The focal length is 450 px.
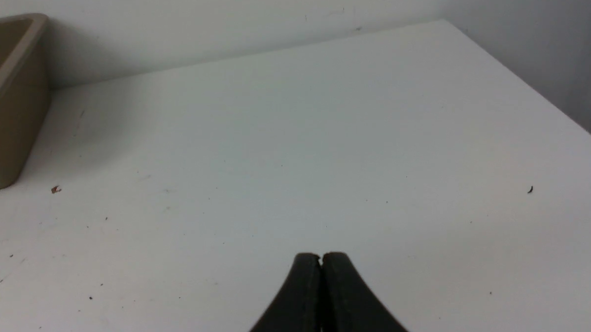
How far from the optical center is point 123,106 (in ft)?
1.674

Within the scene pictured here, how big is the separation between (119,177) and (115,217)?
55 mm

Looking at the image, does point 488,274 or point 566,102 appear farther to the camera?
point 566,102

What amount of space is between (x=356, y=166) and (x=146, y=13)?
0.329m

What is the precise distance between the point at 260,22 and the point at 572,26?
444 millimetres

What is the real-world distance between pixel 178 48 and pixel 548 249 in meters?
0.466

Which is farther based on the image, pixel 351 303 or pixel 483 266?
pixel 483 266

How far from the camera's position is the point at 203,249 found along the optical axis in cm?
32.5

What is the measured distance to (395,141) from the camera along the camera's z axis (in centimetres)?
40.0

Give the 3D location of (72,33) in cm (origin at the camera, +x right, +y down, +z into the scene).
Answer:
(-26.1, -15.5, 53.4)

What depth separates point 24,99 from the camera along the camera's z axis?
447 millimetres

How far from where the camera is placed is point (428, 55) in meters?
0.525

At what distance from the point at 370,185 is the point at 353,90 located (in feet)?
0.512

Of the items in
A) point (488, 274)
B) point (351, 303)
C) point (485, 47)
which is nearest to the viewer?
point (351, 303)

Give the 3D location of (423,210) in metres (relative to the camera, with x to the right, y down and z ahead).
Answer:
(0.095, 0.033, 0.329)

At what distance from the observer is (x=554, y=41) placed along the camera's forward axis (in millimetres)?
645

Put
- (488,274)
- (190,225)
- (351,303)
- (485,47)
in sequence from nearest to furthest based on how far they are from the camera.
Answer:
1. (351,303)
2. (488,274)
3. (190,225)
4. (485,47)

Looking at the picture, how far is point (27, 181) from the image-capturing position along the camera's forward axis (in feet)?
1.371

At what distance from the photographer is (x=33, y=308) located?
302 mm

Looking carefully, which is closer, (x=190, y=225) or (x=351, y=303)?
(x=351, y=303)

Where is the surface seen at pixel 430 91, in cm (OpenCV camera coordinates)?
(13.9, -7.7, 46.0)

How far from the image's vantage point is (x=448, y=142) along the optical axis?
0.390m

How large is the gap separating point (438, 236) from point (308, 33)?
0.366 meters
